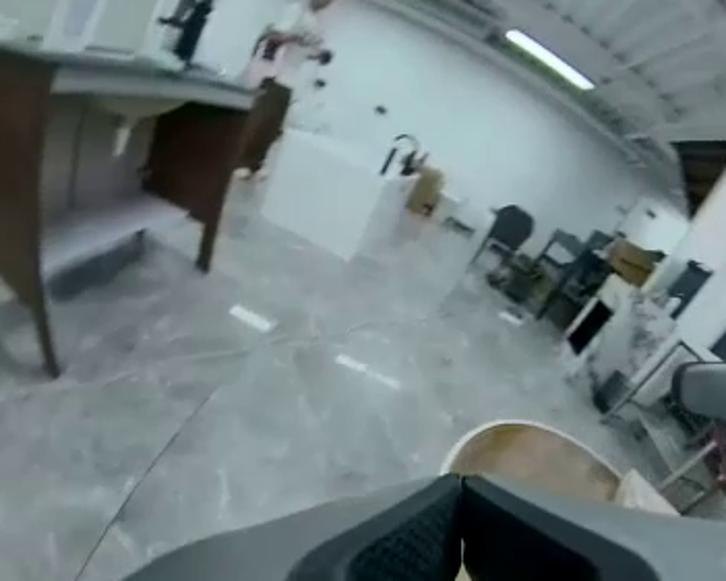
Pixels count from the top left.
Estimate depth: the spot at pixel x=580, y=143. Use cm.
About 385.2 cm.
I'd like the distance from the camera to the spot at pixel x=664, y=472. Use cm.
The spot at pixel x=664, y=472 sits about 120.5 cm away.
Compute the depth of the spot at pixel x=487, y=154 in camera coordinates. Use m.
It's roughly 4.330 m from the lens.
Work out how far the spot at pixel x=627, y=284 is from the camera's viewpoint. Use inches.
It's 63.5 in away.
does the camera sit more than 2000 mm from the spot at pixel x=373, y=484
No
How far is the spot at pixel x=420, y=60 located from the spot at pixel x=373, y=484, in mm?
Around 5245 mm, point to point.
